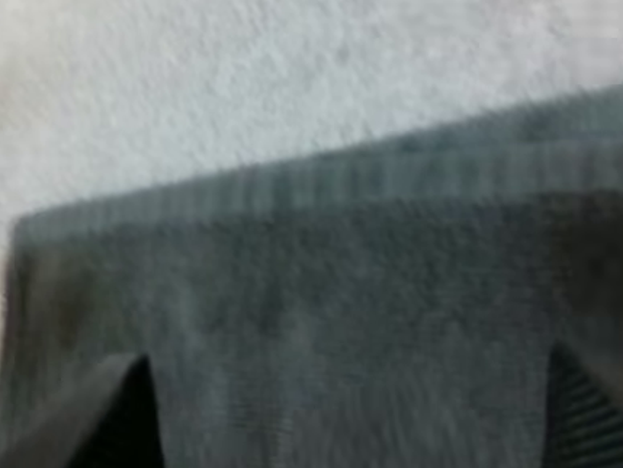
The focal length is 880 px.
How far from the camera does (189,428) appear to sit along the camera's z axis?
300 millimetres

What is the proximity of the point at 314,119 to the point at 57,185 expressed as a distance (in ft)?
0.464

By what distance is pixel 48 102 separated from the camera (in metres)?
0.382

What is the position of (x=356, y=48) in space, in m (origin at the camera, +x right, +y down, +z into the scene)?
(0.014, -0.057, 0.269)

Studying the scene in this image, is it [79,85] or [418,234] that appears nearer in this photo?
[418,234]

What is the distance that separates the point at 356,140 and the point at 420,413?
82 mm

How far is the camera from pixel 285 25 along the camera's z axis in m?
0.290

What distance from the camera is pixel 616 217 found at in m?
0.207

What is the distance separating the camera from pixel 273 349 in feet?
0.911

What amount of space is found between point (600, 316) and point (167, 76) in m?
0.187

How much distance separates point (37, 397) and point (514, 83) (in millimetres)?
236

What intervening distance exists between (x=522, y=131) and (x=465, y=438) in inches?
3.14

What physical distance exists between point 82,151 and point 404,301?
0.565ft

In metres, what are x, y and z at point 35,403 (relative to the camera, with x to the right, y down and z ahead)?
(-0.113, 0.069, 0.364)

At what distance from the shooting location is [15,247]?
38.6 centimetres

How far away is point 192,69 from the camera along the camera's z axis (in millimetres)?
319

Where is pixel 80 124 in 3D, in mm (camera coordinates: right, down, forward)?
(-95, -45, 362)

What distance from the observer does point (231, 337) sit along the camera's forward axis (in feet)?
0.955

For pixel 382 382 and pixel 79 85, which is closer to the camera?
pixel 382 382

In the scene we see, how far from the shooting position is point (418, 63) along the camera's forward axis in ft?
0.831
